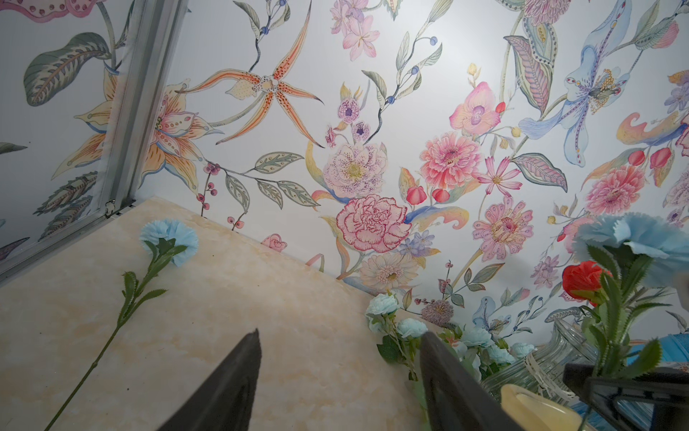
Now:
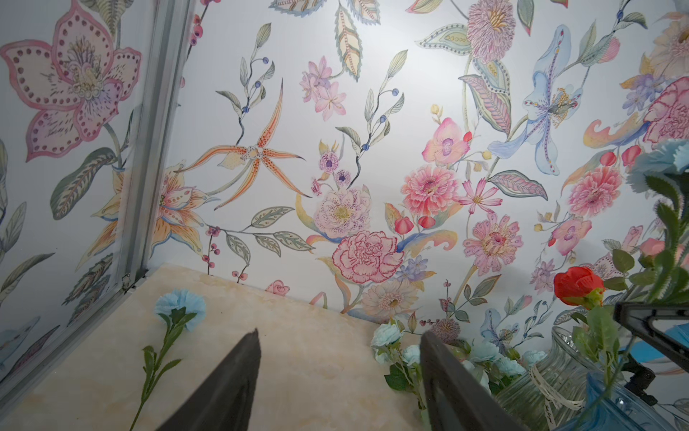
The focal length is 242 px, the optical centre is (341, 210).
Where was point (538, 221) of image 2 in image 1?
[553, 213]
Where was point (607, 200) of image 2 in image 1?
[625, 202]
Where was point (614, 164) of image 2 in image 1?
[641, 164]
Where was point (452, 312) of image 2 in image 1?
[449, 295]
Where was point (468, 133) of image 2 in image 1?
[502, 103]
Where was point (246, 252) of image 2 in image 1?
[245, 198]
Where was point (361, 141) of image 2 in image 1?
[387, 92]
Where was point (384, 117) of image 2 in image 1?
[417, 69]
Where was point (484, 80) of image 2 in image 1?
[530, 45]
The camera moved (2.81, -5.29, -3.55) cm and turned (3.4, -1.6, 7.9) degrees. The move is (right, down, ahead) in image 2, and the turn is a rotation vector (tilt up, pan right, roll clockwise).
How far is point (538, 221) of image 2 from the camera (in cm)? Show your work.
Match in image 1: (553, 213)
Lens distortion: small
With the camera's turn undone = (553, 213) rotated by (-3.4, 1.6, -7.9) degrees = (564, 197)
Shift in x = 564 - 538 = 26 px
Pixels from centre = 564 - 341 = 223 px
Depth = (focal length · move right - pixels from centre · move ahead) / shift = (242 · 2.81 - 223 · (-3.55)) / 26 = (680.02 - (-791.65)) / 26 = 1471.67 / 26 = 56.6 cm
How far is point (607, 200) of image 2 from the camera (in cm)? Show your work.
Match in image 1: (625, 202)
Lens distortion: small
With the camera's turn undone = (625, 202) rotated by (-3.4, 1.6, -7.9) degrees = (637, 176)
Shift in x = 637 - 607 = 30 px
Pixels from centre = 637 - 341 = 296 px
Depth = (focal length · move right - pixels from centre · move ahead) / shift = (242 · 2.81 - 296 · (-3.55)) / 30 = (680.02 - (-1050.8)) / 30 = 1730.82 / 30 = 57.7 cm
